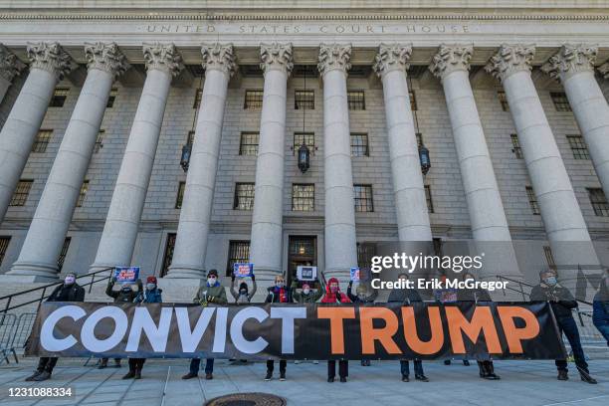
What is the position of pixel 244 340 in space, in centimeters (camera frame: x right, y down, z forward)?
(-121, 276, 623)

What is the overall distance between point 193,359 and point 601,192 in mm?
24252

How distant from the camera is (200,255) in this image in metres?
13.9

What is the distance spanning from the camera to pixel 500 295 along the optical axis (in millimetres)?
12367

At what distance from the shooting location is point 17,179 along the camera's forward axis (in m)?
15.7

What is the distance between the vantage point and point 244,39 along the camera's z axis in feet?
59.2

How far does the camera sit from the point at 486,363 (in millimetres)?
6207

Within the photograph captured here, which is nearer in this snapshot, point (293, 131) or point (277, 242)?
point (277, 242)

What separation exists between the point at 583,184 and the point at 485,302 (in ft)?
60.9

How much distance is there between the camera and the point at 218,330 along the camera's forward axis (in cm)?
627

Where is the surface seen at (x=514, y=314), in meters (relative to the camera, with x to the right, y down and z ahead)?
(4.33, 2.31, 6.40)

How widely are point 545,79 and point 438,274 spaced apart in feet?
55.2

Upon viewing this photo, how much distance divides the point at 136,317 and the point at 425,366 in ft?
22.3

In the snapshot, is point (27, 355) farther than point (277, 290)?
No

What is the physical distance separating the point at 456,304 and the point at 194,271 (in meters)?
10.5

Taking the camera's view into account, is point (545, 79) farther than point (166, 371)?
Yes

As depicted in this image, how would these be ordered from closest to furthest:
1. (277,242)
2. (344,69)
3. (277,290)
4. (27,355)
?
(27,355)
(277,290)
(277,242)
(344,69)

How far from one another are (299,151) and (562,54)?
15842mm

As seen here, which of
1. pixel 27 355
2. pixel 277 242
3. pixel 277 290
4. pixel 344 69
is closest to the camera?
pixel 27 355

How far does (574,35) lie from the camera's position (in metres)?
17.6

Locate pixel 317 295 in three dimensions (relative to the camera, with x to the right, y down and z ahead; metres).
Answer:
(0.38, 2.60, 8.78)

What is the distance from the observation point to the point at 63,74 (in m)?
18.7

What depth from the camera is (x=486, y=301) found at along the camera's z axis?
6730 mm
